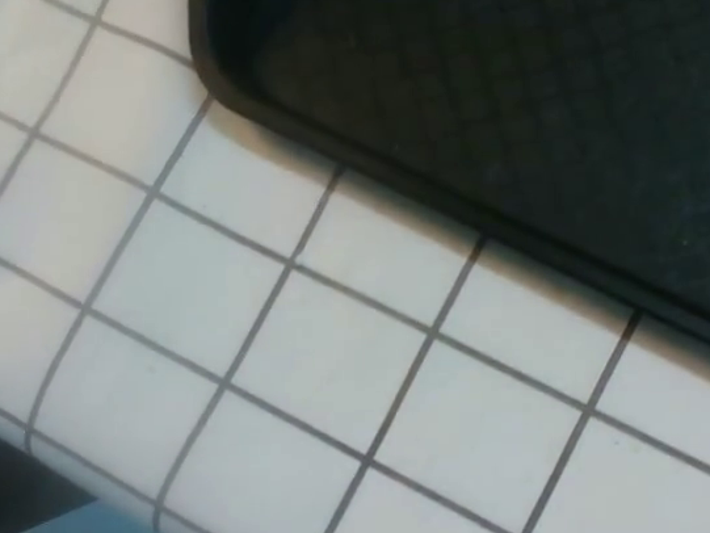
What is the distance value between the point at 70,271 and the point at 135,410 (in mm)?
49

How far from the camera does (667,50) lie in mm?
339

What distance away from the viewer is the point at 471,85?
350 mm

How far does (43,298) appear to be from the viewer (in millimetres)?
368

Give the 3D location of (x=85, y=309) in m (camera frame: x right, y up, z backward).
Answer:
(-0.081, -0.013, -0.364)

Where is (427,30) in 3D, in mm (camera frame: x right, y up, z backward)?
(22, 70, -358)

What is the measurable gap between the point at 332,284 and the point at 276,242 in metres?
0.022

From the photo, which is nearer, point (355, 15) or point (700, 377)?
point (700, 377)

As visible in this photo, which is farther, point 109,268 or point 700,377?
point 109,268

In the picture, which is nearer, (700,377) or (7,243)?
(700,377)

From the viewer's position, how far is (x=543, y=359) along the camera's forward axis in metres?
0.328

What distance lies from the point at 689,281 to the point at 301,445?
0.118 metres

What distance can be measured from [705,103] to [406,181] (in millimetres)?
86

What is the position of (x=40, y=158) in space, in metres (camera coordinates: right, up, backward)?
(-0.099, 0.034, -0.381)

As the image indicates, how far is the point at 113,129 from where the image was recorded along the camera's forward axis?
0.377 metres

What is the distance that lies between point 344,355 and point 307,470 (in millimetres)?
35

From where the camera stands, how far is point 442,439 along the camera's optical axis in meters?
0.330

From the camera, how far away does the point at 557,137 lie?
0.340m

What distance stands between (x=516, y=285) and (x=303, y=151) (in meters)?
0.077

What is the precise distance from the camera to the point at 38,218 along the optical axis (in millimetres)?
375

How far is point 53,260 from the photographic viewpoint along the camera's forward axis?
1.216 feet
